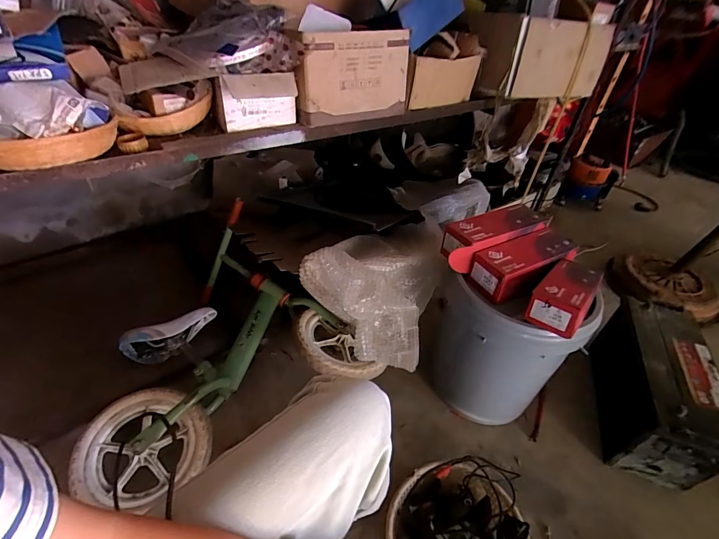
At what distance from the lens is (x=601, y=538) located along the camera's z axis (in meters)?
0.75

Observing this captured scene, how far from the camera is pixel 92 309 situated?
113.8cm

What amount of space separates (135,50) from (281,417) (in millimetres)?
798

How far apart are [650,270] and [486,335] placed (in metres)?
0.99

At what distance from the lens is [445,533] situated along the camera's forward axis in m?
0.69

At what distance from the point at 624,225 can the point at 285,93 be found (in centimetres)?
168.9

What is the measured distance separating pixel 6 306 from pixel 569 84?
1756mm

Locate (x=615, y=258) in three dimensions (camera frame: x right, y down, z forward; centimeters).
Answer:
(100.8, -4.3, 145.2)

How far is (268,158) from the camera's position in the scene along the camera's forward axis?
1.31 meters

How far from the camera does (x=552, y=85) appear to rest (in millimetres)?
1009

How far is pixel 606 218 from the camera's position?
168.8 centimetres

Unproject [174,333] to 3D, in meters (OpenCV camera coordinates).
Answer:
(-0.454, 0.157, 0.905)

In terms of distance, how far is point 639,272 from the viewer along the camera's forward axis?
1.31 meters

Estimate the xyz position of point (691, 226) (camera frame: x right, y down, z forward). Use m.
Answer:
(1.523, -0.198, 1.688)

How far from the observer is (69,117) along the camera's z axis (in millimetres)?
514

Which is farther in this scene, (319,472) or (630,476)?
(630,476)

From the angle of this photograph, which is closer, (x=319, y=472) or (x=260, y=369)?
(x=319, y=472)

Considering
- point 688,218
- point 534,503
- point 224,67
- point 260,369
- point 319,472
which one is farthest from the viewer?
point 688,218

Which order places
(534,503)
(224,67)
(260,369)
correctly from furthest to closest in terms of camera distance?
1. (260,369)
2. (534,503)
3. (224,67)

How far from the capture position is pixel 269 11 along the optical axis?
27.86 inches

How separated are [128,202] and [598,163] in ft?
6.44

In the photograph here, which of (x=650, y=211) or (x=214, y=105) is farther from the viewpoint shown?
(x=650, y=211)

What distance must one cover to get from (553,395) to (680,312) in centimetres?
40.3
